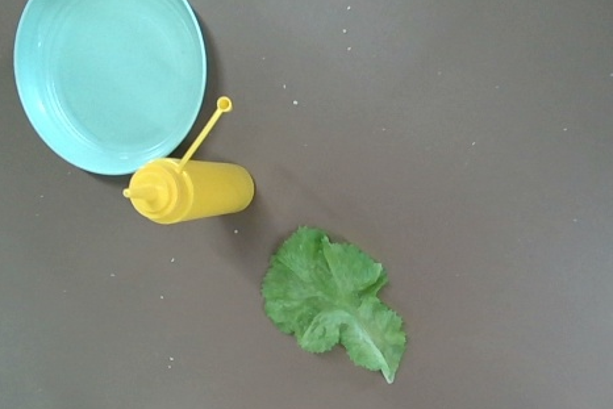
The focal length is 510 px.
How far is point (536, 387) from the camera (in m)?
0.482
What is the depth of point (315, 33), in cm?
46.2
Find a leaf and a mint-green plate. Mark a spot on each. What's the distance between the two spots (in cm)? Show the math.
Leaf: at (337, 301), depth ~ 49.3 cm
Mint-green plate: at (109, 61), depth ~ 49.5 cm
Difference across the image ~ 32.4 cm
Depth difference = 49.5 - 49.3 = 0.2 cm
Distance = sqrt(difference across the image**2 + depth difference**2) = sqrt(32.4**2 + 0.2**2) = 32.4 cm
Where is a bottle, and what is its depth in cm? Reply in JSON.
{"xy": [192, 190], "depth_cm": 36.5}
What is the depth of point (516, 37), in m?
0.434
